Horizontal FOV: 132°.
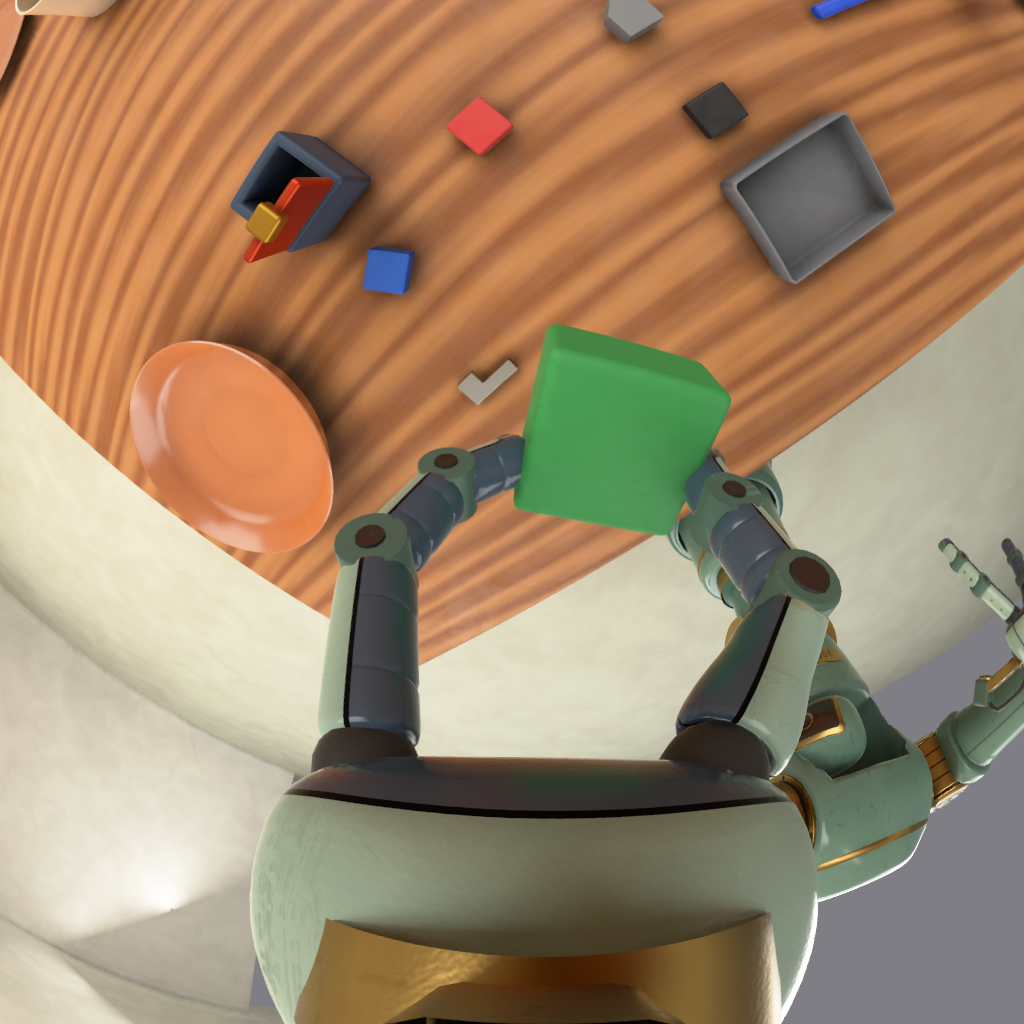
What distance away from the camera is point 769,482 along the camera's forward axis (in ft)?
2.218

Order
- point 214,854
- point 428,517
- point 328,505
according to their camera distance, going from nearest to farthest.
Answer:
point 428,517 < point 328,505 < point 214,854

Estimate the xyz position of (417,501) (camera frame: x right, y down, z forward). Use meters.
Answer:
(-0.015, -0.002, 0.070)

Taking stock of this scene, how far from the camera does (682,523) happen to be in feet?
2.437

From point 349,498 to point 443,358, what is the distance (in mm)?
205

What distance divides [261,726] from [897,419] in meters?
5.041

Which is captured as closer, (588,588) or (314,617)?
(588,588)

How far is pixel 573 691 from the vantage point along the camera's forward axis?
2.433 m

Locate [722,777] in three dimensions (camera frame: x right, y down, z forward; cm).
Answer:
(1.9, 2.4, 3.2)

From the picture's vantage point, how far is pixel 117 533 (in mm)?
1784

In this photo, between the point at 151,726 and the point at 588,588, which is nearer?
the point at 588,588

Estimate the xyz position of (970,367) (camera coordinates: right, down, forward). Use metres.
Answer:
(1.778, -0.560, 0.991)

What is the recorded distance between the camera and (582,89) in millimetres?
219

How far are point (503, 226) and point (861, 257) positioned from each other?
32.9 centimetres

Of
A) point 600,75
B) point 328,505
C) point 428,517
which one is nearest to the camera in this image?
point 428,517

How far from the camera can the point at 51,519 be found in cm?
176.7

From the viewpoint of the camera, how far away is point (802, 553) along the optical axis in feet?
0.196

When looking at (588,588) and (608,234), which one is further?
(588,588)

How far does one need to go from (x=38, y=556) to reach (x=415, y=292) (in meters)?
4.111

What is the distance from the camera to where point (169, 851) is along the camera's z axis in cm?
276.9

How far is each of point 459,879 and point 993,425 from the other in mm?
2463

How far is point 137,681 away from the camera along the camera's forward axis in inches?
131.10

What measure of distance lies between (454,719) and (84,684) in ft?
14.637
